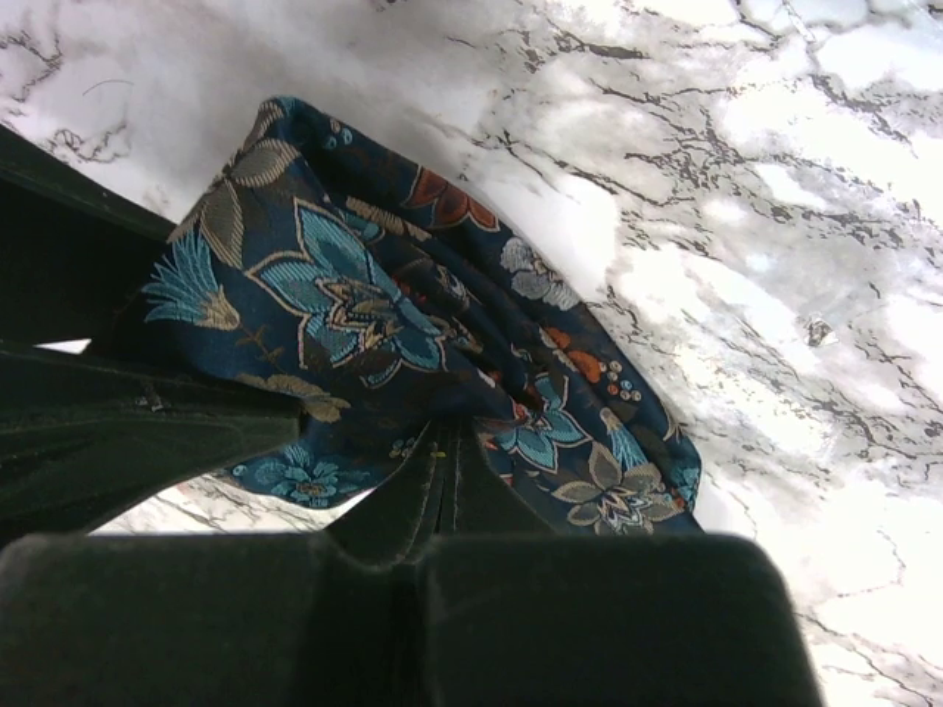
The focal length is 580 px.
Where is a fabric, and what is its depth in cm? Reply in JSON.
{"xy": [335, 279], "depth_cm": 9.5}
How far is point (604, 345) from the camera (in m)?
0.158
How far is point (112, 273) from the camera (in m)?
0.114
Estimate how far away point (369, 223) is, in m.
0.126
